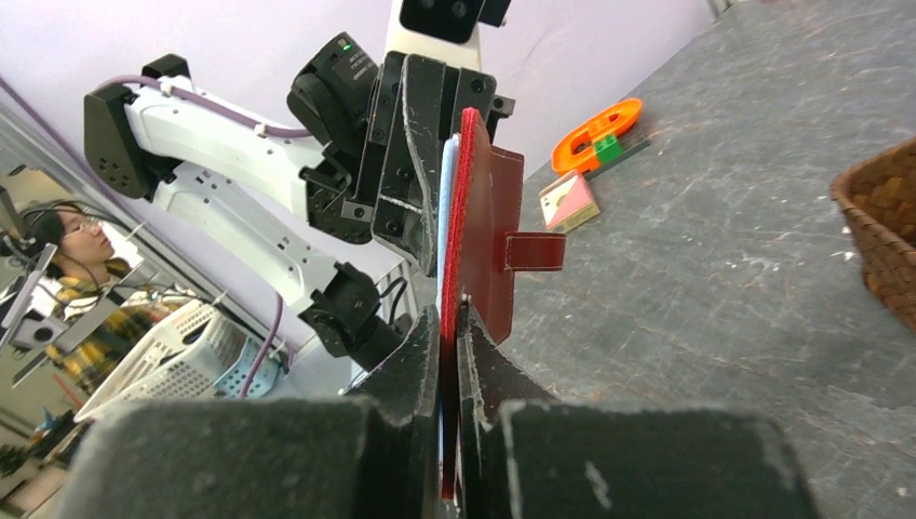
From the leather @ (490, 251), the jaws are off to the left as seen in the photo.
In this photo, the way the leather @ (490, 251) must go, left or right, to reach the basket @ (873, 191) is right.
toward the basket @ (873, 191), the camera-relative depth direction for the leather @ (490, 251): farther
